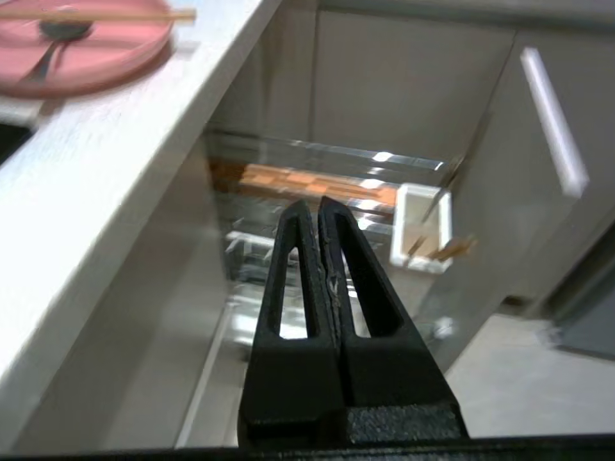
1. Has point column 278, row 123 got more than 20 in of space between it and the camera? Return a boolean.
True
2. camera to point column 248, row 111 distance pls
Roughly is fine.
0.77 m.
